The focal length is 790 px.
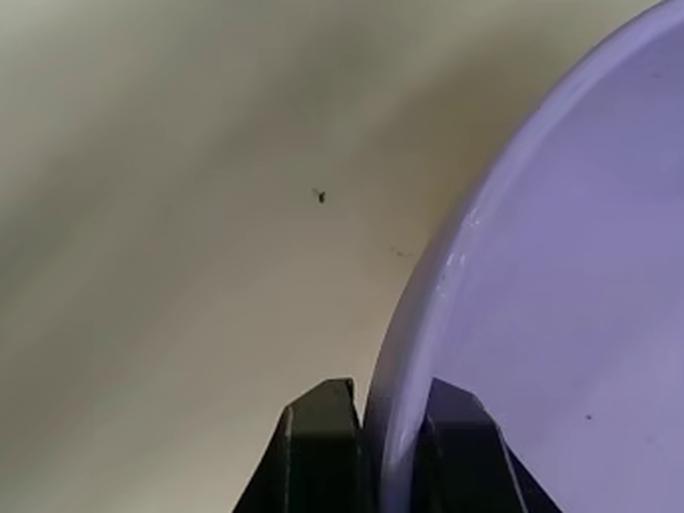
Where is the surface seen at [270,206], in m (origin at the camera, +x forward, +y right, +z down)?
(0.260, -0.023, -0.016)

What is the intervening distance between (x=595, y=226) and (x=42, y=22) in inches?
7.97

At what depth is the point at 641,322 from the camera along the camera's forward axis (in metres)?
0.127

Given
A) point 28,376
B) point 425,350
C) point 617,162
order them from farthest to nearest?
point 28,376
point 617,162
point 425,350

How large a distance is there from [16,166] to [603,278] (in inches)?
7.35

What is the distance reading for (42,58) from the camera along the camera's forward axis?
25.3 centimetres

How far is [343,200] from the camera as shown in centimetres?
26.7

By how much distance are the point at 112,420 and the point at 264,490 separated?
0.571ft

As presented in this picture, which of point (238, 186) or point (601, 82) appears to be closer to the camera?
point (601, 82)

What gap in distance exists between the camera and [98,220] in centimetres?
24.5

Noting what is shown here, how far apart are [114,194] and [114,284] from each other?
0.094ft

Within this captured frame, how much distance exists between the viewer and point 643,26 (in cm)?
8.2

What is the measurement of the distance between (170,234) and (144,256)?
0.011 meters

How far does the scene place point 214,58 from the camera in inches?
10.54

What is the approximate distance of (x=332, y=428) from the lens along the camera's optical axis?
2.91 inches

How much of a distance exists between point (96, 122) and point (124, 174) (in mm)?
19

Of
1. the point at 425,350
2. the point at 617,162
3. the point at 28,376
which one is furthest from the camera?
the point at 28,376

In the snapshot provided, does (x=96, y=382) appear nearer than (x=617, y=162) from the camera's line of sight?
No

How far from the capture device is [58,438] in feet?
0.740

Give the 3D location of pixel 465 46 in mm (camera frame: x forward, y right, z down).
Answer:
(293, 45, -75)

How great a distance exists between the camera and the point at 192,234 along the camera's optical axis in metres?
0.251

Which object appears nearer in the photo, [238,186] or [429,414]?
[429,414]

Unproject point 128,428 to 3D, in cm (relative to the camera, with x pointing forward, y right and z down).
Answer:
(23.1, -6.4, 5.1)
